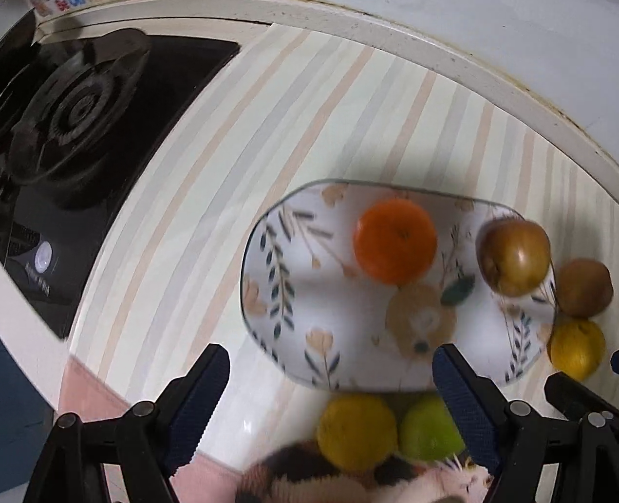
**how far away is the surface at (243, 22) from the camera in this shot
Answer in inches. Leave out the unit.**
12.6

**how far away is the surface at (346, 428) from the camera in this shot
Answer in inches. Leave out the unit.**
6.8

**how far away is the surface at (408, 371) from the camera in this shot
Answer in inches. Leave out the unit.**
8.1

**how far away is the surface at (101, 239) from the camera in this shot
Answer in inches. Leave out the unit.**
9.9

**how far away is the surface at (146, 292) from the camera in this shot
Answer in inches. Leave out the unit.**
9.5

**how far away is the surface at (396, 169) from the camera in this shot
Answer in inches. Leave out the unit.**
10.3

